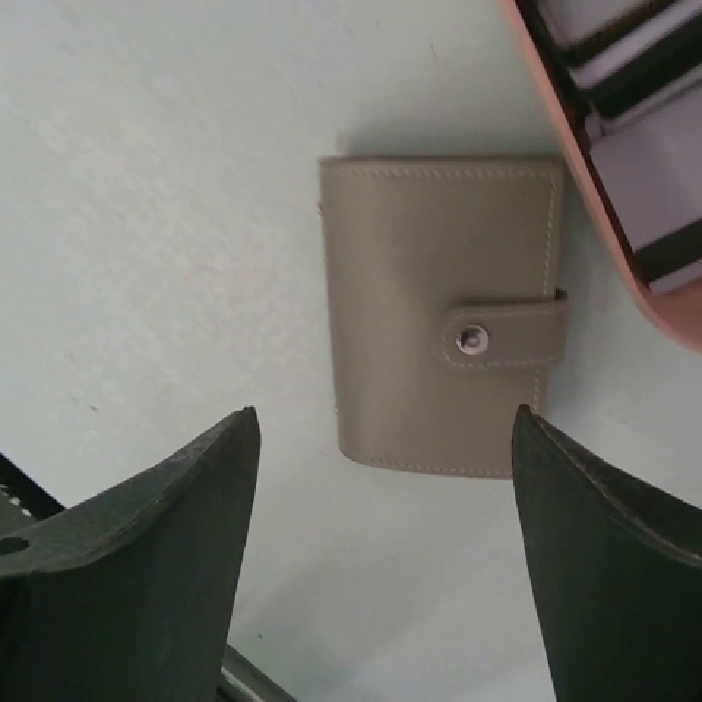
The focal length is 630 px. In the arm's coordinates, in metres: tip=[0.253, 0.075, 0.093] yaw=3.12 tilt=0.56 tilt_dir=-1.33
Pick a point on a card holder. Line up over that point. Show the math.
Card holder: pixel (442, 227)
Spot straight below the gripper: (413, 341)
Gap right in the picture ≈ 0.008 m
Gap up in the picture ≈ 0.037 m
Picture right, in the arm's axes = (cos(yaw), sin(yaw)) = (cos(3.12), sin(3.12)) = (-1.000, 0.022)
Picture up, in the arm's axes = (-sin(yaw), cos(yaw)) = (-0.022, -1.000)
Move = gap right · picture right + gap up · picture up = 0.008 · (-1.000, 0.022) + 0.037 · (-0.022, -1.000) = (-0.009, -0.037) m
Goal = tip + move = (0.253, 0.075) + (-0.009, -0.037) = (0.244, 0.038) m
Distance to move = √((-0.009)² + (-0.037)²) = 0.038 m
Already lined up (within 0.02 m)? 0.038 ≥ 0.02, so no
